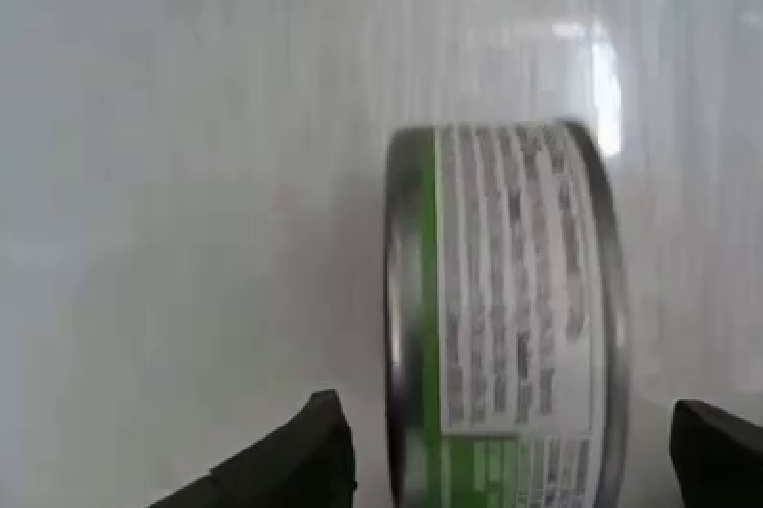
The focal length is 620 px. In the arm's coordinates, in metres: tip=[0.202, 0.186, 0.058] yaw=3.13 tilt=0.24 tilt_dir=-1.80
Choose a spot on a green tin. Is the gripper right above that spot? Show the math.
Green tin: at (508, 334)
Where the gripper would land: (522, 419)
Error right in the image ≈ -0.006 m
Error up in the image ≈ 0.019 m
Image right, in the arm's axes = (cos(yaw), sin(yaw)) = (cos(3.13), sin(3.13)) = (-1.000, 0.012)
Image up, in the arm's axes = (-sin(yaw), cos(yaw)) = (-0.012, -1.000)
Move = error right * image right + error up * image up = -0.006 * (-1.000, 0.012) + 0.019 * (-0.012, -1.000) = (0.006, -0.019) m
Target = tip + move = (0.202, 0.186) + (0.006, -0.019) = (0.208, 0.167) m
Length of the move = sqrt(0.006^2 + (-0.019)^2) = 0.01992 m
Lined up (within 0.02 m)? 0.01992 < 0.02, so yes
